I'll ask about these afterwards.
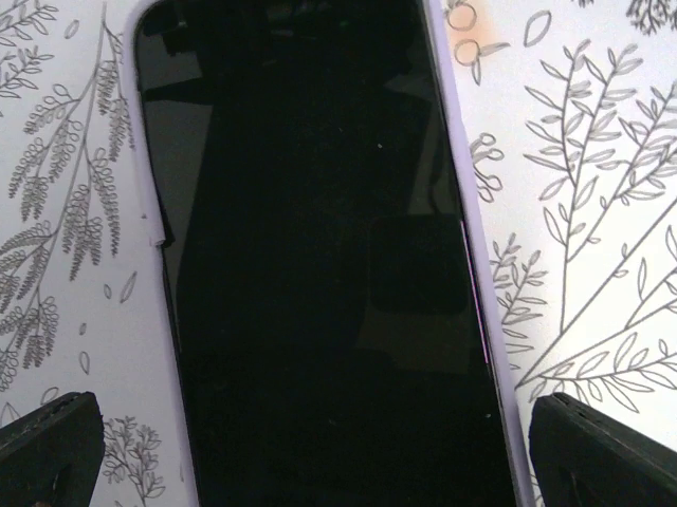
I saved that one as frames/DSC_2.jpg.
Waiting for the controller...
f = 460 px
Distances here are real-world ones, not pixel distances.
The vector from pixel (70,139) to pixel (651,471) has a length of 0.143 m.
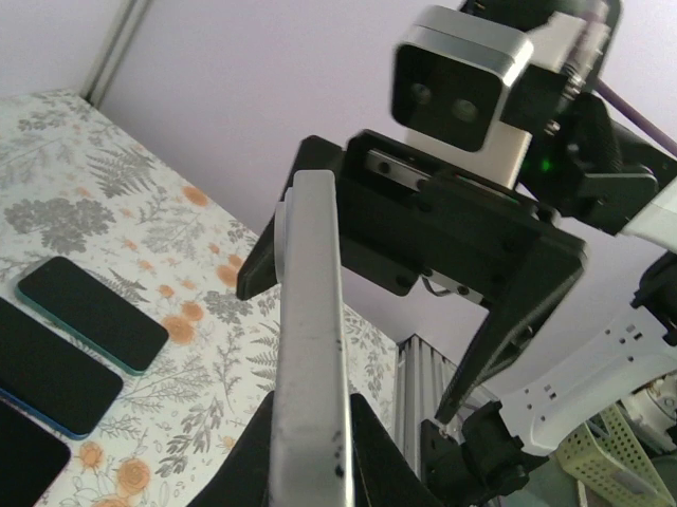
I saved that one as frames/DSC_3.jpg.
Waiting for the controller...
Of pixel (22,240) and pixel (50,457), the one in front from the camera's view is pixel (50,457).
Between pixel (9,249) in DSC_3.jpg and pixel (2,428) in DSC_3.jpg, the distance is 0.196 m.
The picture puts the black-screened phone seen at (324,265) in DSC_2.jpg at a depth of 0.111 m.
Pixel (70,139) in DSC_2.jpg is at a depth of 0.121 m.
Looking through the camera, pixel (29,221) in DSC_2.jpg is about 0.121 m away.
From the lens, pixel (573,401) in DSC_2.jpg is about 0.090 m away.
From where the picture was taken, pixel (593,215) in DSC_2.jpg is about 0.109 m away.
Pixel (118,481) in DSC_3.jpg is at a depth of 0.359 m.
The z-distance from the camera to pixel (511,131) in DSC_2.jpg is 0.111 m.
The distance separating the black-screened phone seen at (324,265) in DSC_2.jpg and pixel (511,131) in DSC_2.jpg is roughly 0.055 m.
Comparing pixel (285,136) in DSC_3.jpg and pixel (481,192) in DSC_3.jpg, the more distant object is pixel (285,136) in DSC_3.jpg.
